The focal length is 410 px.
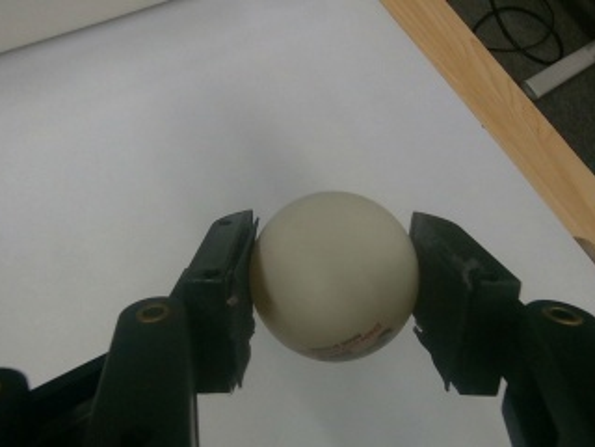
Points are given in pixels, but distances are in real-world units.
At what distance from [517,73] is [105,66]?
1400 mm

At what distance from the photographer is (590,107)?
138.5 cm

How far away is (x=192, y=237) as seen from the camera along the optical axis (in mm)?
264

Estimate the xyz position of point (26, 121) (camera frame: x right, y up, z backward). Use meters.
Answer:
(-0.176, 0.066, -0.259)

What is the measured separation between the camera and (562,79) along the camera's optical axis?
1338 millimetres

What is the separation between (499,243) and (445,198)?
0.056m

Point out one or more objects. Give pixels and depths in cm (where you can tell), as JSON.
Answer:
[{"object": "white worktop", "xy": [84, 159], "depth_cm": 26.1}, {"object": "cream ball", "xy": [331, 272]}]

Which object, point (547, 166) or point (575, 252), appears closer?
point (575, 252)

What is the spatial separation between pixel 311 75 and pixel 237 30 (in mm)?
70

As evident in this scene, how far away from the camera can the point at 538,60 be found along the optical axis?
1369mm

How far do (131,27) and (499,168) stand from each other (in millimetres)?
319

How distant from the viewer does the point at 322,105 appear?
323mm

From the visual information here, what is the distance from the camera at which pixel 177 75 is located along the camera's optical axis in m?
0.298

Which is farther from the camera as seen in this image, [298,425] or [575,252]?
[575,252]

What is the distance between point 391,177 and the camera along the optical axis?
0.318 meters

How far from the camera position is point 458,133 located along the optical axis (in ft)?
1.148

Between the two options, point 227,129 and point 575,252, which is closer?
point 227,129

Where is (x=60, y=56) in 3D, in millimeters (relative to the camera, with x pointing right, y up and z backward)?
(-166, 117, -279)
